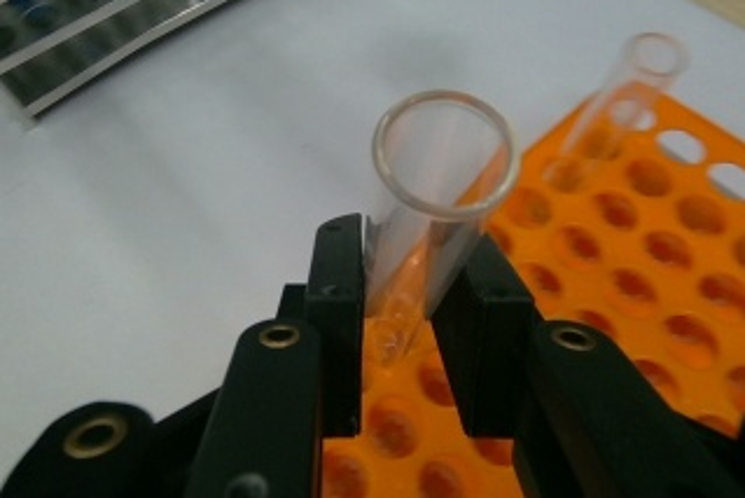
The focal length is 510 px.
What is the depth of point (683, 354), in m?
0.163
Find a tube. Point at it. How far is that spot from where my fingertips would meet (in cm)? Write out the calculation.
Where the fingertips would meet: pixel (384, 256), depth ≈ 11.2 cm
Tube: pixel (652, 59), depth ≈ 14.1 cm
Forward = object depth − fingertip depth = 14.1 − 11.2 = 2.9 cm
Right of the fingertips ≈ 7.8 cm
Down from the fingertips ≈ -5.3 cm
Distance = √(forward² + right² + down²) = √(2.9² + 7.8² + (-5.3)²) = 9.9 cm
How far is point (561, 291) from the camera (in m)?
0.173
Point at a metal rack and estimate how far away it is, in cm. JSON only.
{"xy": [54, 3], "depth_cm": 25.9}
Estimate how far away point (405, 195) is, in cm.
6.3
